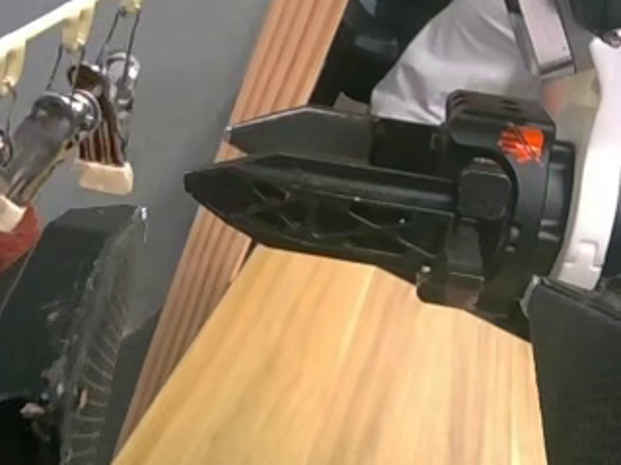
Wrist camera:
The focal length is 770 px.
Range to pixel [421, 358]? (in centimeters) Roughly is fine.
55 cm.
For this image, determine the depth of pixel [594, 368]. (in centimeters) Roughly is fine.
9 cm.
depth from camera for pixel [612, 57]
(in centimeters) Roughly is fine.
19 cm.
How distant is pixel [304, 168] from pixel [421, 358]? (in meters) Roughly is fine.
0.39 m.
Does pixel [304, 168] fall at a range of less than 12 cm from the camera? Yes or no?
No.
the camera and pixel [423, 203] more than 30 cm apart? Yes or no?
No.
